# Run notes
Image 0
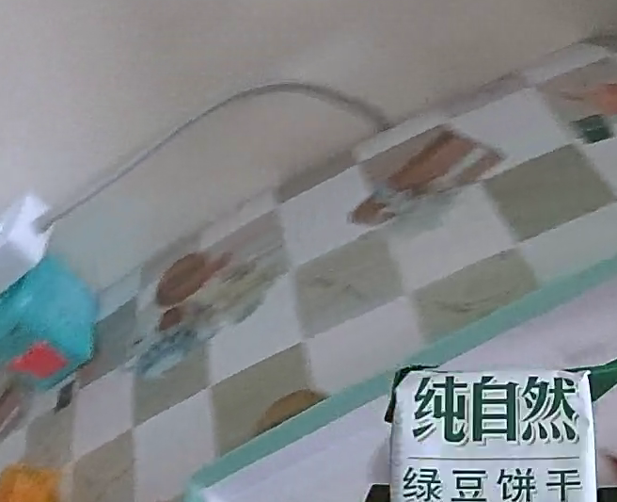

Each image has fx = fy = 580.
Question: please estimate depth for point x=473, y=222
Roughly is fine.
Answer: Point x=473, y=222 sits about 13 in away.

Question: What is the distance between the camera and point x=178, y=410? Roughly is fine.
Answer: The camera is 14 in from point x=178, y=410.

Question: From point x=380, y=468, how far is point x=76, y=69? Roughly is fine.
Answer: Approximately 13 in.

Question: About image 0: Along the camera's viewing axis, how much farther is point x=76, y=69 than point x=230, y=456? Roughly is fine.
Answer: About 4 in further away.

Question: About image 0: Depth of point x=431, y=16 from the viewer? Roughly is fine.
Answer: The depth is 15 in.

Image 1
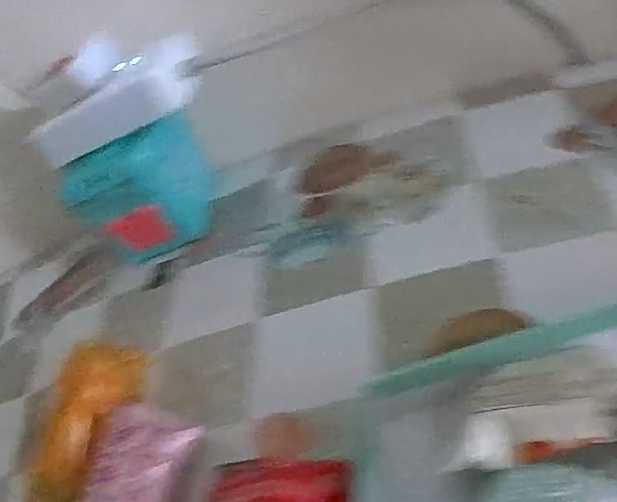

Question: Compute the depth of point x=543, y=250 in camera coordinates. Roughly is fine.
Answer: Estimated at 11 in.

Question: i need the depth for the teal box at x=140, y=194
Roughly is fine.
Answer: The depth is 14 in.

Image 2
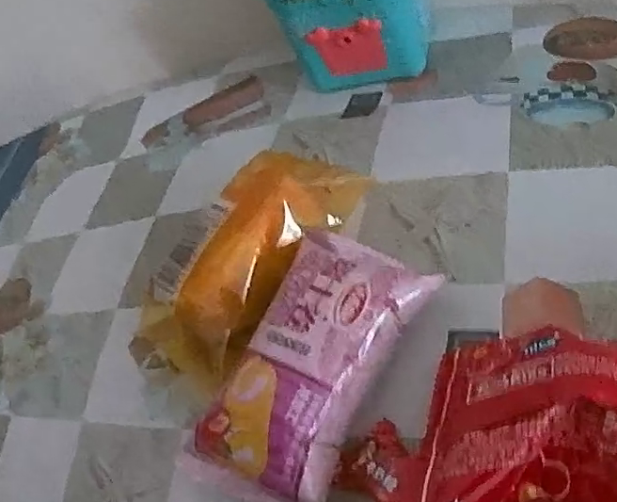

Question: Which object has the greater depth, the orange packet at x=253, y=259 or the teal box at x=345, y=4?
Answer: The teal box lies farther out.

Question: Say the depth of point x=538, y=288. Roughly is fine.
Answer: Looks like 8 in.

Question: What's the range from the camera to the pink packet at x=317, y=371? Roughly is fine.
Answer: That's 7 in.

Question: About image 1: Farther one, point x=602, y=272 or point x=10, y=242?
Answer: Point x=10, y=242 lies farther out.

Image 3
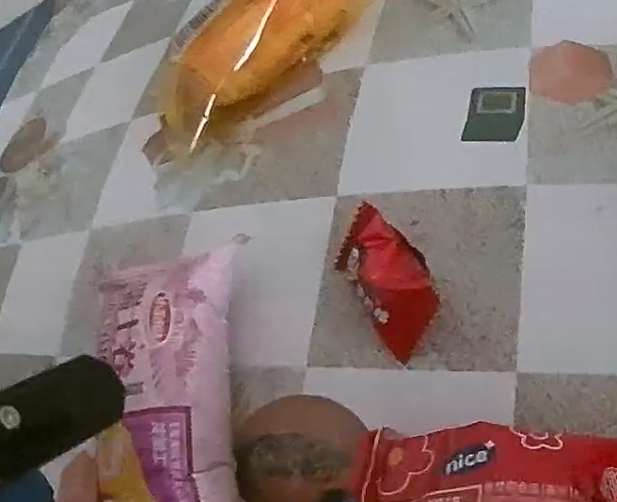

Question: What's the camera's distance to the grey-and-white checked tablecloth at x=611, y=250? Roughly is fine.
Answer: 6 in, roughly.

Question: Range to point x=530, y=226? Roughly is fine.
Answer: The depth is 7 in.

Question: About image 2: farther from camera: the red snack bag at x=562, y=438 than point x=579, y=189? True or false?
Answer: False

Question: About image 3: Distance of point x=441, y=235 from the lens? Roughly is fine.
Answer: Around 7 in.

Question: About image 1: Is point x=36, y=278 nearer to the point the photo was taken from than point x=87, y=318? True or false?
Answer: False

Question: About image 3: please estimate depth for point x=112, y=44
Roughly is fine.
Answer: Somewhere near 14 in.

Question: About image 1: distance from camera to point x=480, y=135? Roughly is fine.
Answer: 14 in.

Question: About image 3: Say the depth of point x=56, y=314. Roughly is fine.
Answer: Around 10 in.

